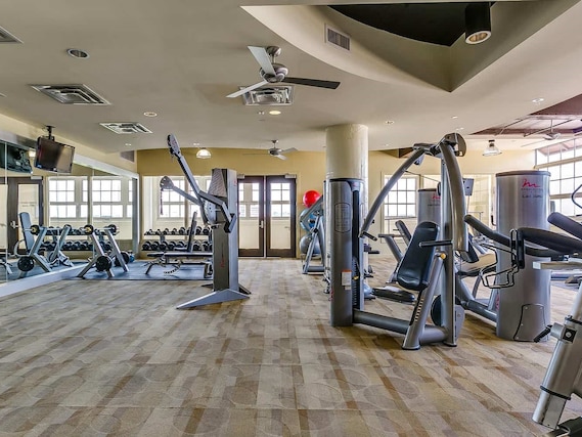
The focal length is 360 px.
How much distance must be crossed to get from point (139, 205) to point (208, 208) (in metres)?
6.30

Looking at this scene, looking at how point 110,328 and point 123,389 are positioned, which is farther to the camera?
point 110,328

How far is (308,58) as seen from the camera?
3.89 meters

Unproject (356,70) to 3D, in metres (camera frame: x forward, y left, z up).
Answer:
(4.30, -0.77, 1.75)

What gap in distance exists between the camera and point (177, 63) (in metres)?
3.90

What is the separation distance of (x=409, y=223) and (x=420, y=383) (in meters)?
9.01

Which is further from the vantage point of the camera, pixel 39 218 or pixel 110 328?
pixel 39 218

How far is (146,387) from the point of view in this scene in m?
2.40

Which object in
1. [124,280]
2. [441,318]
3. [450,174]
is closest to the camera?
[450,174]

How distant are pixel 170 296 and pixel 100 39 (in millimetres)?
3444

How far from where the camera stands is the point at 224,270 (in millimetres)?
5075

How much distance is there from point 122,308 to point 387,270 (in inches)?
227

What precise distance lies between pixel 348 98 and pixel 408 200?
6759 millimetres

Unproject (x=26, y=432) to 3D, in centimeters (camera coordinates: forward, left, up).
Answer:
(188, 142, -114)

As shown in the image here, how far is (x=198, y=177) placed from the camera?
10.8 metres

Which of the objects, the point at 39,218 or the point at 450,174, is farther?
the point at 39,218

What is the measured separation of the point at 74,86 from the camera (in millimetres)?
4432

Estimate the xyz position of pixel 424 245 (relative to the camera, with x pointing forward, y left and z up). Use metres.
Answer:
(3.13, -1.14, -0.23)

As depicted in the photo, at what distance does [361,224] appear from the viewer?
13.3ft

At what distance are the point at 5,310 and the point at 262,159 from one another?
7.31 metres

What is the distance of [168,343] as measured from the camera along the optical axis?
327cm

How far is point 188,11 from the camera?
2937 mm

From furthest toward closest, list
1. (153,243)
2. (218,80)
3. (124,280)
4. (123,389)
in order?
(153,243)
(124,280)
(218,80)
(123,389)
